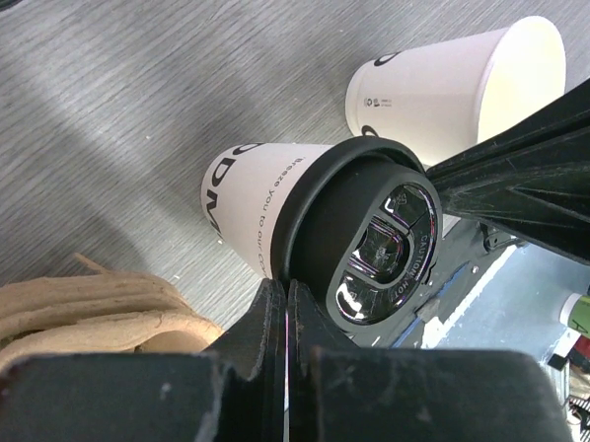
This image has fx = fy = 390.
if the hand moves 0.072 metres straight ahead, does it still fall short of the uncovered paper cup at <442, 98>
Answer yes or no.
=> Yes
Camera view: the uncovered paper cup at <442, 98> left or right of the gripper?
=> Right, no doubt.
